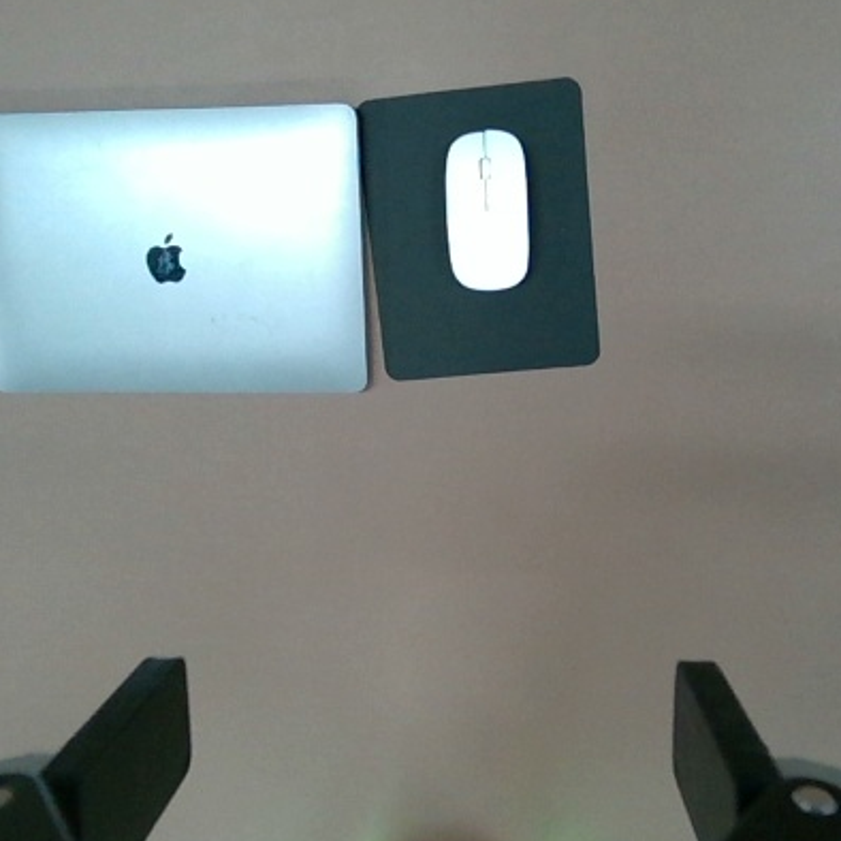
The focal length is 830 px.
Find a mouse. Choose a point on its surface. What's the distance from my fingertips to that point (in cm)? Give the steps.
Where the fingertips would meet: pixel (430, 704), depth ≈ 16.4 cm
Mouse: pixel (487, 169), depth ≈ 59.3 cm
Forward = object depth - fingertip depth = 59.3 - 16.4 = 42.9 cm
Right of the fingertips ≈ 1.4 cm
Down from the fingertips ≈ -22.1 cm
Distance = √(forward² + right² + down²) = √(42.9² + 1.4² + (-22.1)²) = 48.3 cm
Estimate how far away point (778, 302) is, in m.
0.610
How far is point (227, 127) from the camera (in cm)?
60.0
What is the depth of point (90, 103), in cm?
61.2
